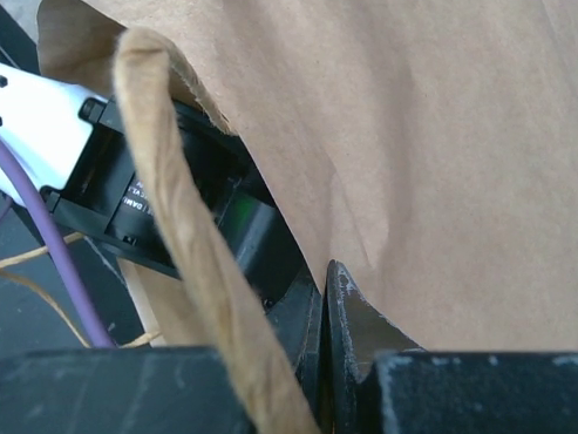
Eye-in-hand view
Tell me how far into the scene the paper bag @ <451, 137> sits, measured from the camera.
8.4 in.
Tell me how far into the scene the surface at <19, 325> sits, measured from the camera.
21.7 in.
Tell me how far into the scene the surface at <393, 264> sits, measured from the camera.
7.1 in.
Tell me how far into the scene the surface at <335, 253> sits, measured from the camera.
5.8 in.
